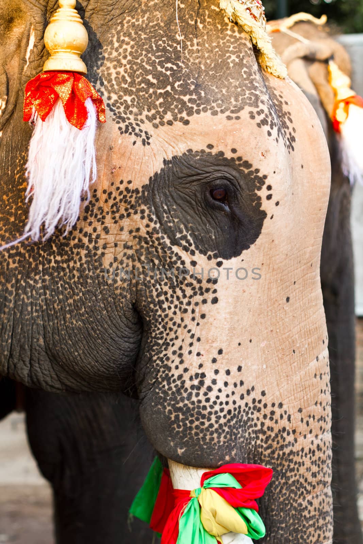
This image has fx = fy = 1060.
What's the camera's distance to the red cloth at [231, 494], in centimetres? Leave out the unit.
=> 173.2
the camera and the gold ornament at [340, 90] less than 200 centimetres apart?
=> no
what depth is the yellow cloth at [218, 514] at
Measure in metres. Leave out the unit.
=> 1.714
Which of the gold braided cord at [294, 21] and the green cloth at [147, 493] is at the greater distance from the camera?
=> gold braided cord
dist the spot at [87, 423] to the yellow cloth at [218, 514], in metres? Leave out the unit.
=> 1.056
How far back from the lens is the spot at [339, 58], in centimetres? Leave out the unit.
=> 279.3
